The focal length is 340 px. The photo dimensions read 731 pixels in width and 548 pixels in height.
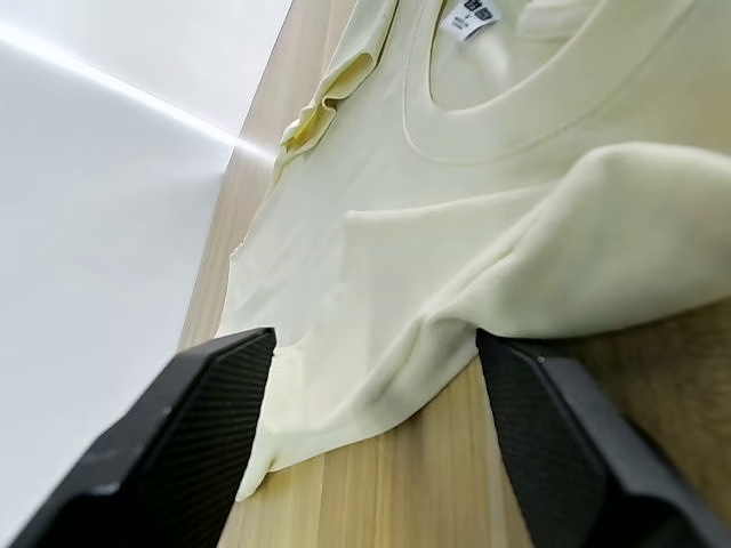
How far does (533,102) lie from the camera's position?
10.9 centimetres

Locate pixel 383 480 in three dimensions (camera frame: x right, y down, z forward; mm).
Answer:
(5, 74, 140)

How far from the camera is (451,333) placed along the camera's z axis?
100 mm

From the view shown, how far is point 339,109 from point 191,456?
27.8 cm

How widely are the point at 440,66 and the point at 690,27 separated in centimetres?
10.7

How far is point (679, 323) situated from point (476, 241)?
0.172ft

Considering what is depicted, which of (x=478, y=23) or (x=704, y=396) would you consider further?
(x=478, y=23)

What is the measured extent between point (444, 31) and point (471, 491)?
7.88 inches

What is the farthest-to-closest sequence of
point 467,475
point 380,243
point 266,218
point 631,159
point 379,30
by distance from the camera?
point 266,218
point 379,30
point 380,243
point 467,475
point 631,159

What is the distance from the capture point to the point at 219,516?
0.07 meters

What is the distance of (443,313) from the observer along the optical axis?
0.09m

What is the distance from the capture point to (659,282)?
0.07 metres

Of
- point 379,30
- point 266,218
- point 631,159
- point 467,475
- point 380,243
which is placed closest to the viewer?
point 631,159

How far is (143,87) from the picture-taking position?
758mm

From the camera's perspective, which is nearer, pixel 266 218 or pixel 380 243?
pixel 380 243

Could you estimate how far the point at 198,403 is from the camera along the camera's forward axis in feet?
0.21

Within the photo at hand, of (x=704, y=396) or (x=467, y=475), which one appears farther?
(x=467, y=475)

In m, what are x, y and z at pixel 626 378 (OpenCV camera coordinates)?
(0.059, 0.019, 0.080)

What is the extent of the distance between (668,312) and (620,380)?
1.9cm

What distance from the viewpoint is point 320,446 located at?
0.576ft

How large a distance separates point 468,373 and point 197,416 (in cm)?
7.5

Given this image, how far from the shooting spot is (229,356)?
0.241 feet

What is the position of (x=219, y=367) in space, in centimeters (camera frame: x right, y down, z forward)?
(-3.1, 1.4, 7.0)
